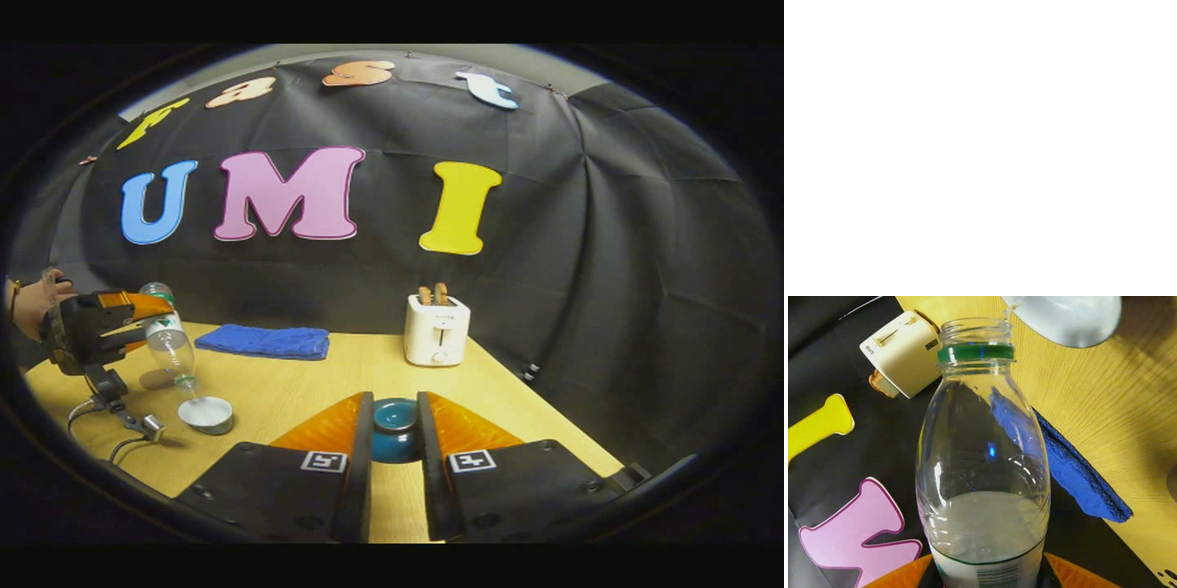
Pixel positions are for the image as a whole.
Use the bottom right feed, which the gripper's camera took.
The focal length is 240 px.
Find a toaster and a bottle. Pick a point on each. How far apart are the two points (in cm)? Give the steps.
Toaster: pixel (902, 352), depth ≈ 43.1 cm
Bottle: pixel (982, 489), depth ≈ 8.6 cm
Offset in the image plane ≈ 30.7 cm
Depth offset = 43.1 − 8.6 = 34.5 cm
Distance = √(offset in the image plane² + depth offset²) = √(30.7² + 34.5²) = 46.2 cm
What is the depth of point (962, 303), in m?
0.285
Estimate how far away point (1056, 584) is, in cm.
9.9
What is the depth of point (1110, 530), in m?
0.460
